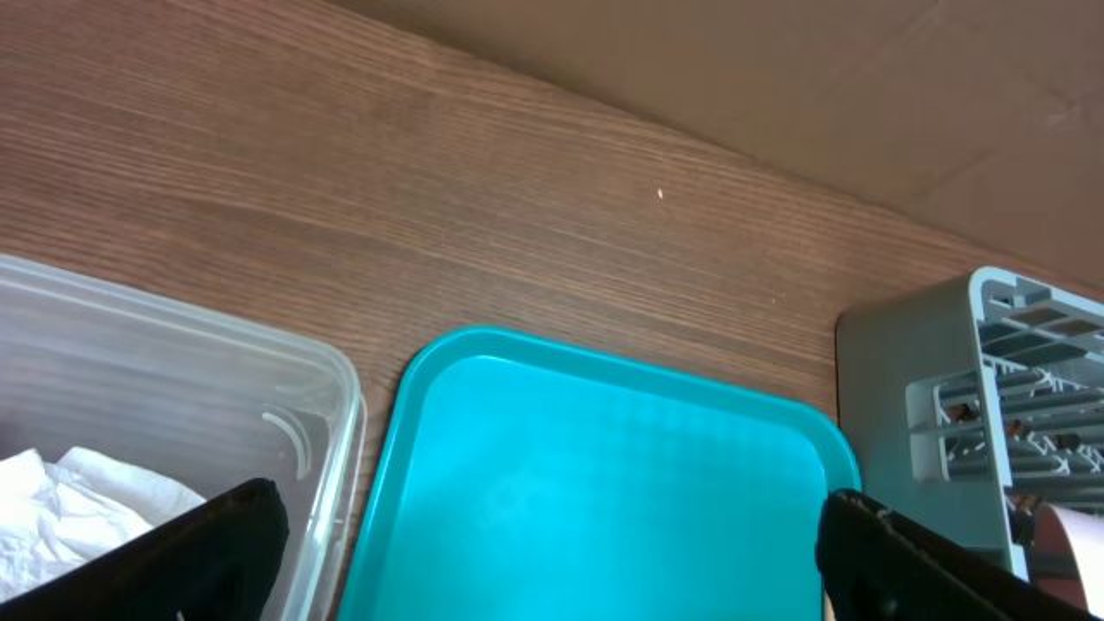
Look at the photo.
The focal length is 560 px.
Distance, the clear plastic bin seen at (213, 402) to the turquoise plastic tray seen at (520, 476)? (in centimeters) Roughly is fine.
17 centimetres
